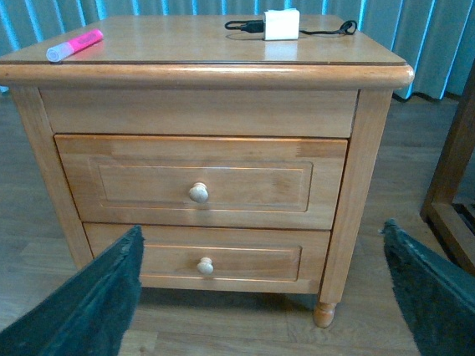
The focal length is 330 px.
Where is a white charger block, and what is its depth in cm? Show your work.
Position in the image: (281, 22)
Edge pixels: (264, 25), (299, 24)
Span in the image = √((299 − 264)² + (25 − 24)²) = 35 px
Physical span ≈ 4.7 cm
Depth = focal length × physical span / span in the image = 330 × 4.7 / 35 = 44.3 cm
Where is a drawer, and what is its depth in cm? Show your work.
Position in the image: (126, 180)
Edge pixels: (68, 179), (339, 184)
Span in the image = √((339 − 68)² + (184 − 179)²) = 271 px
Physical span ≈ 36.4 cm
Depth = focal length × physical span / span in the image = 330 × 36.4 / 271 = 44.3 cm
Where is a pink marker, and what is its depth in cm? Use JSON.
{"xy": [63, 50], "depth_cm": 38.0}
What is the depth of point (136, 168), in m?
0.438
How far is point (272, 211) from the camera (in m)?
0.461
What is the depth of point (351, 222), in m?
0.465
